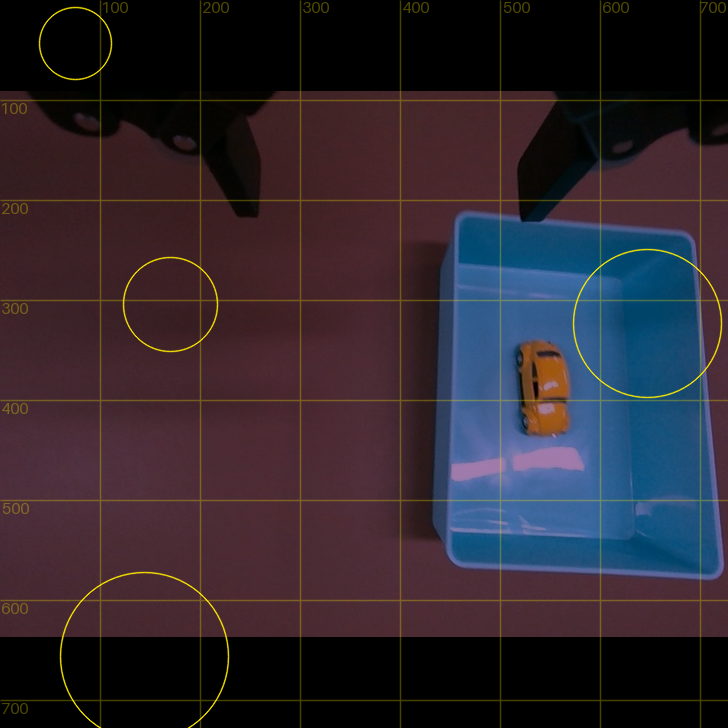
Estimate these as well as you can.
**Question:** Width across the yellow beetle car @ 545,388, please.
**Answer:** 1.9 inches

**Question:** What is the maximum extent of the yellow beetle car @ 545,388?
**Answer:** 4.0 inches

